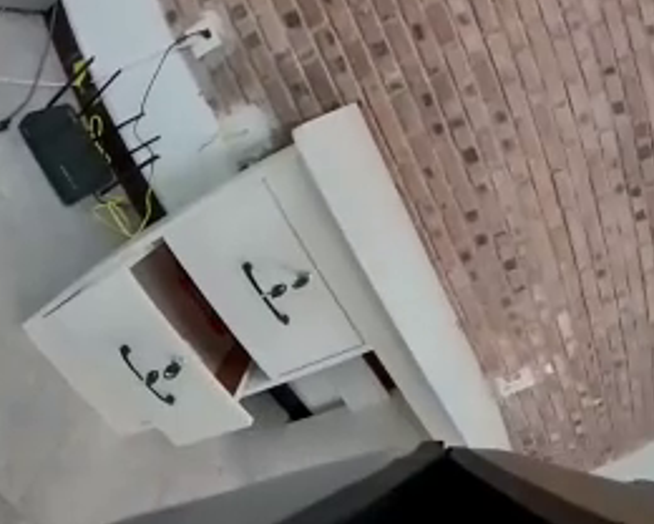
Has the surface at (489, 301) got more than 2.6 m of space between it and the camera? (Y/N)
N.
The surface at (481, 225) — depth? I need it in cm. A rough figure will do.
~104 cm.
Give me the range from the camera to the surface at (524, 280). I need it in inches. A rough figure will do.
~43 in.
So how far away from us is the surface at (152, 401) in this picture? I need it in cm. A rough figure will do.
~75 cm.
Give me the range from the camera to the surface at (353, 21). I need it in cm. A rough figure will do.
~89 cm.
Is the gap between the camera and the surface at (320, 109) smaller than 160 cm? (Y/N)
Y.
